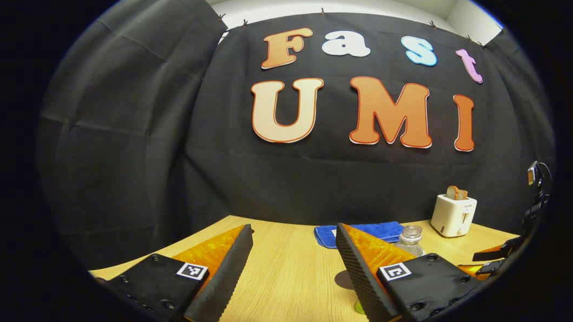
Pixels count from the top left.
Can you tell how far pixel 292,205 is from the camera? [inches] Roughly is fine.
26 in.
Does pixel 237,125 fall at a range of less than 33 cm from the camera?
No.
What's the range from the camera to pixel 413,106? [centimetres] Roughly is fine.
53 cm.
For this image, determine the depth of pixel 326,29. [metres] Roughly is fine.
0.63 m.
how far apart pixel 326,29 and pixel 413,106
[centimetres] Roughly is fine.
61 cm.
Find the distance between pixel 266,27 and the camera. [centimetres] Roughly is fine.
72 cm.
